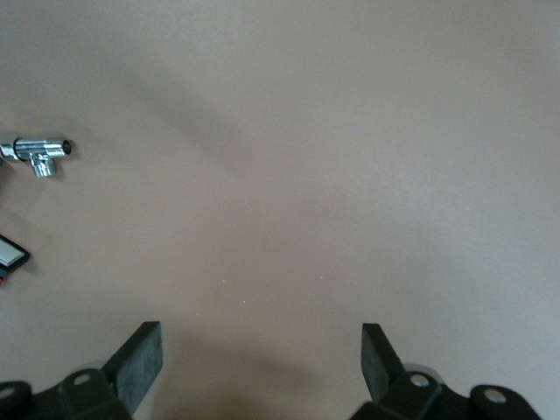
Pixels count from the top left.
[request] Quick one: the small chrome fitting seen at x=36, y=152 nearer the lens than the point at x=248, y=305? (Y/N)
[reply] Y.
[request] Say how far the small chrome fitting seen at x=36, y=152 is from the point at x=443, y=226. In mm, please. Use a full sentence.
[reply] A straight line from the small chrome fitting seen at x=36, y=152 to the point at x=443, y=226 would be 428 mm long.
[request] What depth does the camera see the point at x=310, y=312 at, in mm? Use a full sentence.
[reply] The point at x=310, y=312 sits 408 mm from the camera.
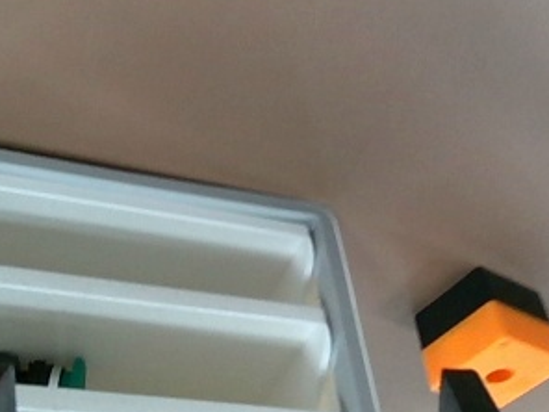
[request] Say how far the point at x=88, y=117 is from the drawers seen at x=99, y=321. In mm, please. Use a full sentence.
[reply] A straight line from the point at x=88, y=117 to the drawers seen at x=99, y=321 would be 118 mm long.
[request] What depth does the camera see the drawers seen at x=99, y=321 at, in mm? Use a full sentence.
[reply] The drawers seen at x=99, y=321 sits 413 mm from the camera.
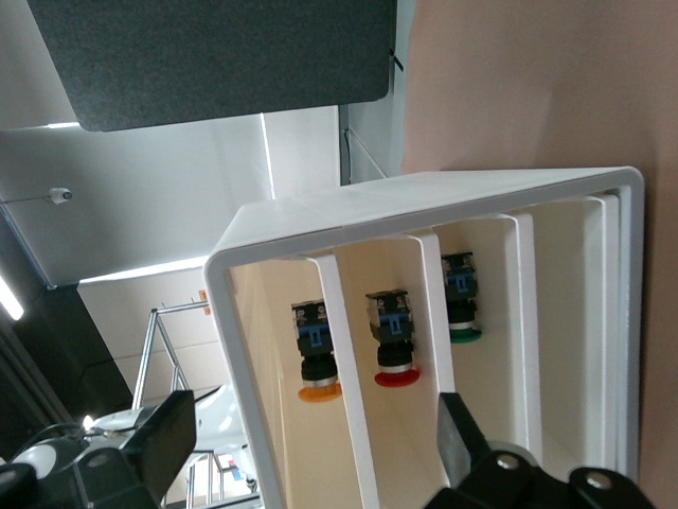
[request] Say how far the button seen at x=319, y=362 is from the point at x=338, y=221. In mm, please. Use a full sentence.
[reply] A straight line from the button seen at x=319, y=362 to the point at x=338, y=221 would be 129 mm long.
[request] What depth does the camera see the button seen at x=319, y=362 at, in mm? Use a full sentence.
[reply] The button seen at x=319, y=362 sits 326 mm from the camera.
